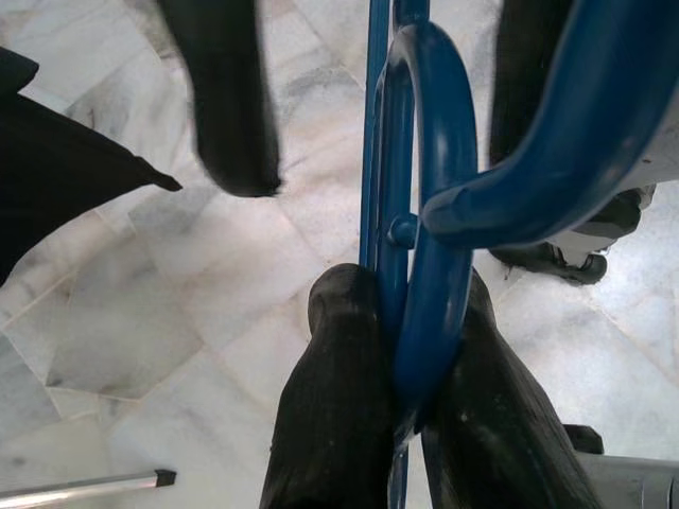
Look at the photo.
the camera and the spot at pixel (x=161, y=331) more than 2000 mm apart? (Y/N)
N
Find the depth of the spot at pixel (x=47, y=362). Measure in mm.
839
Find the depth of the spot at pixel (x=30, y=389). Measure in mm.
832
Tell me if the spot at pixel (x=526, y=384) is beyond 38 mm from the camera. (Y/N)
Y
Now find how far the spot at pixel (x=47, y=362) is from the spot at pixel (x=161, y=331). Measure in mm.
249
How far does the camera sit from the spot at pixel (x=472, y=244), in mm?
60
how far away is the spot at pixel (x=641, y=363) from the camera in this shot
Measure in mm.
670
